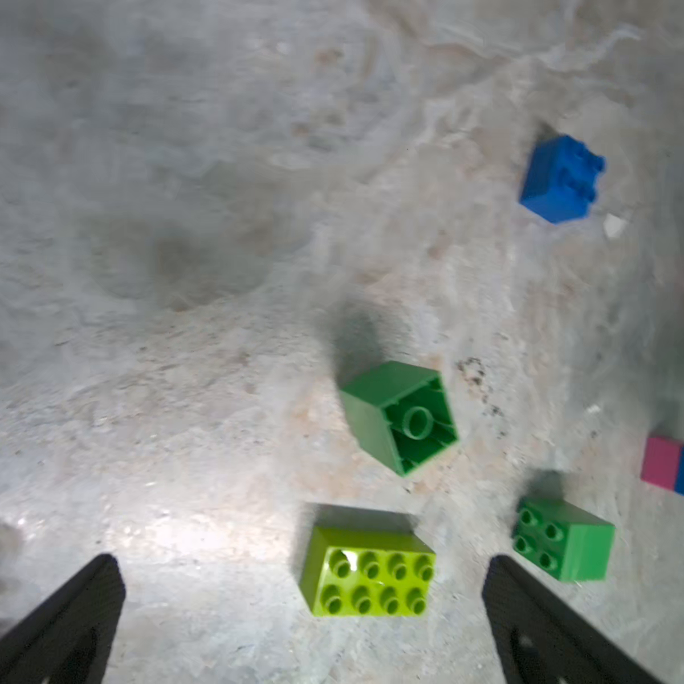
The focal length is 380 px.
(1) Would a right-to-left scan of this photo reach the blue brick at (558,188) before the pink brick at (664,450)?
Solution: no
(2) If you kept only the pixel columns with index below width / 2, would the blue brick at (558,188) still be visible?
Solution: no
(3) If the column index for the green brick at (368,573) were accidentally copied from the pink brick at (664,450), would it be too large or too small, with columns numbered left to right?
Solution: too large
